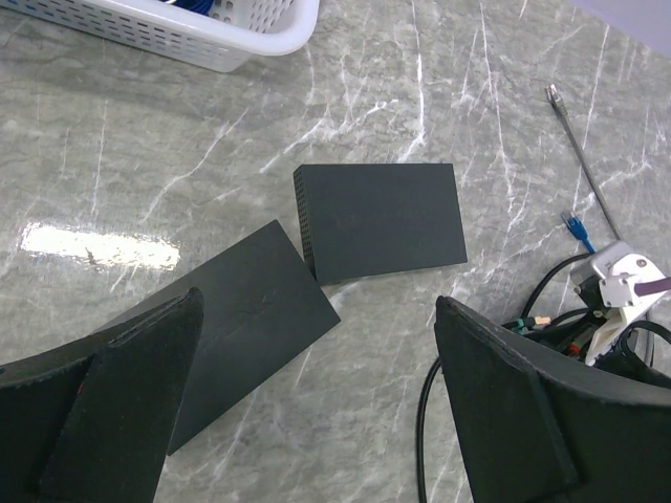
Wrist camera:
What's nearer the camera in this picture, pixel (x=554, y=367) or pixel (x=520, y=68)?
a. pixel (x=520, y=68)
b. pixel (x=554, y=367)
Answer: b
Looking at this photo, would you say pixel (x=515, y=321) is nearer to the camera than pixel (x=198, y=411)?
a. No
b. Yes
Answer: a
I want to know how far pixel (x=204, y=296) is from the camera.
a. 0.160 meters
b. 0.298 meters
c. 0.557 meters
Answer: b
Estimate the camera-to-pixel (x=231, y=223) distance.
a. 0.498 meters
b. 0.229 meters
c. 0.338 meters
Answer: c
